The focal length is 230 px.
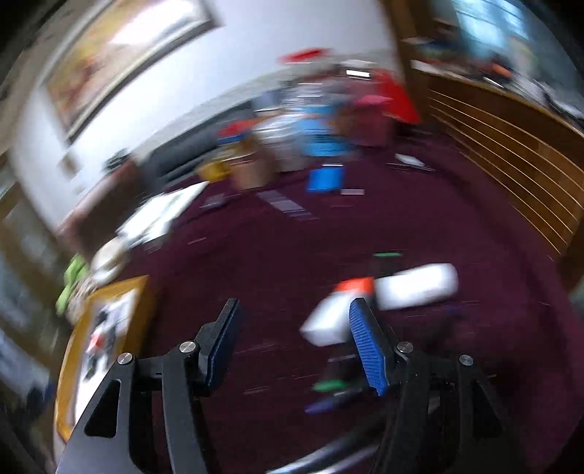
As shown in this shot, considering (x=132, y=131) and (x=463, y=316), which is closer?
(x=463, y=316)

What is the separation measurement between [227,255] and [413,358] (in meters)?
0.290

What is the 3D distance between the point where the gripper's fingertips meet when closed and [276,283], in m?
0.126

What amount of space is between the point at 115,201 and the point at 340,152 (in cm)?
160.9

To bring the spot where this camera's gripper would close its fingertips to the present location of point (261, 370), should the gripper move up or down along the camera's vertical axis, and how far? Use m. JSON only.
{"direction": "down", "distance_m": 0.079}

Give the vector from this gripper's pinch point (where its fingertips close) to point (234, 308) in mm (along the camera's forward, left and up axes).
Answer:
(-26, 29, 7)

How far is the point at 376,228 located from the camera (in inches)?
10.32

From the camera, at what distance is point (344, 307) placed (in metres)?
0.182

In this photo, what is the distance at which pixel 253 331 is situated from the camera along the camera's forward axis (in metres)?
0.219

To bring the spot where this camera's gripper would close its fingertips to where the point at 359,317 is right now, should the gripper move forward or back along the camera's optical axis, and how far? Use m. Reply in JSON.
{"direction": "back", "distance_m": 0.030}

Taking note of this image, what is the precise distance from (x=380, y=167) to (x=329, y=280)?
0.231m

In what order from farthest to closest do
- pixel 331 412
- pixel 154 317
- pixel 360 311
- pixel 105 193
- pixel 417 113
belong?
1. pixel 105 193
2. pixel 417 113
3. pixel 154 317
4. pixel 331 412
5. pixel 360 311

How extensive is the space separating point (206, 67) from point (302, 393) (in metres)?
1.821

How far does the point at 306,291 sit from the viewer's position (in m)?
0.233

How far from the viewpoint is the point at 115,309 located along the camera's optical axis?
0.315 metres

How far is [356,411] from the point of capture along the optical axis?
136 mm

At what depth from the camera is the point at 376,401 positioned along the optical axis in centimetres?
13.6

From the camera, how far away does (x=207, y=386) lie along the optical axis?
0.061 meters

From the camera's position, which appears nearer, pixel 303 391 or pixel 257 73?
pixel 303 391

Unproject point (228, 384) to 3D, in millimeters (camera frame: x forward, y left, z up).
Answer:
(182, 63, -134)

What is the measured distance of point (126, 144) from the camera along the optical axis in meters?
1.407

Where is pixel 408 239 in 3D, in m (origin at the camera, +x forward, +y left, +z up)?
(0.233, -0.132, 0.008)

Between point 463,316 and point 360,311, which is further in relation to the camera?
point 463,316

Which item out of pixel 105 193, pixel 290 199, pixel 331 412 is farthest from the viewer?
pixel 105 193

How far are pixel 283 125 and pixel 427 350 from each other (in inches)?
16.23

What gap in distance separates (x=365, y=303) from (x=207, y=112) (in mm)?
1775

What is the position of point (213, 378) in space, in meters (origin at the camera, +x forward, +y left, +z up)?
(0.066, 0.028, -0.047)
